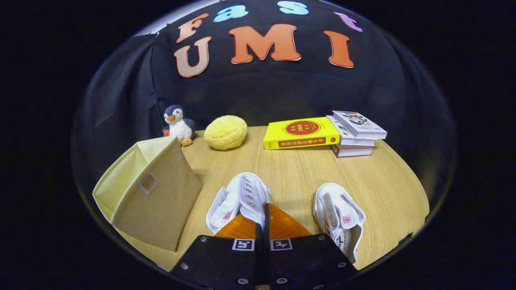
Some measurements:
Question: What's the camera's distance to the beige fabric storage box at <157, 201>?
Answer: around 16.1 cm

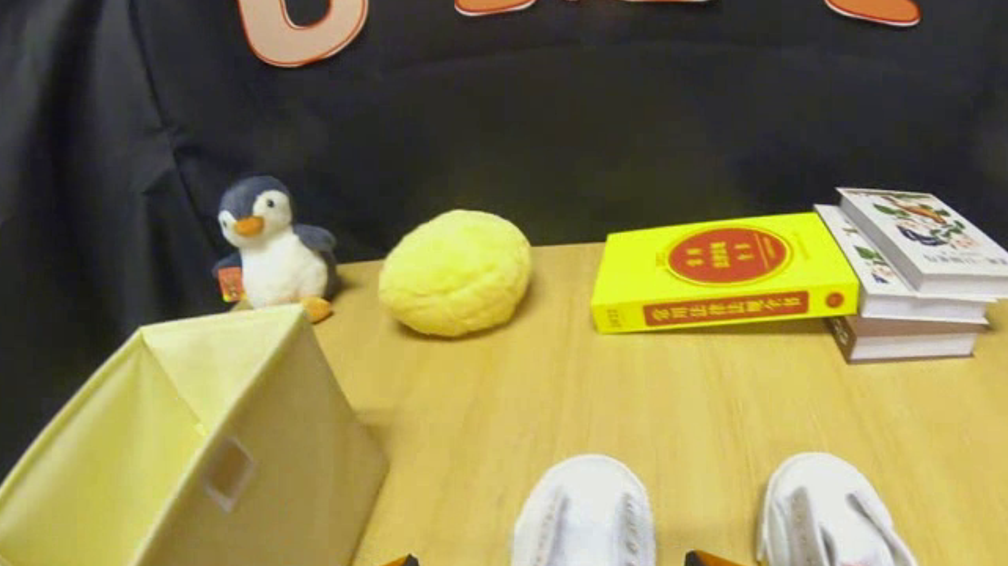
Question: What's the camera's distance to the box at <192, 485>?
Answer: around 19.6 cm

